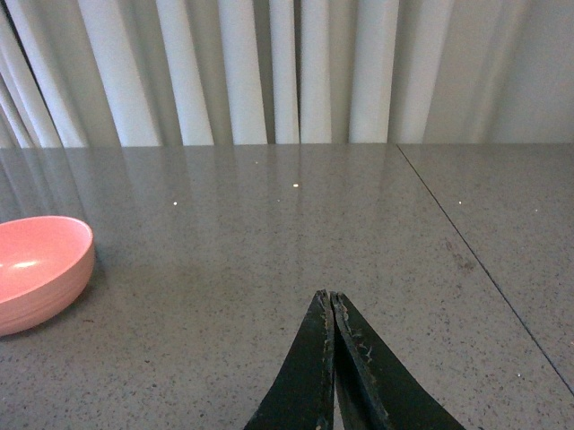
> How far is the bowl at (36, 270) from where the picture was taken in centimeters? Just the number.
33.8
> Less than 14 centimetres from the camera: is that where the spot at (344, 345) is?
yes
> The spot at (548, 186) vs the spot at (108, 219), which is nearer the lens?
spot at (108, 219)
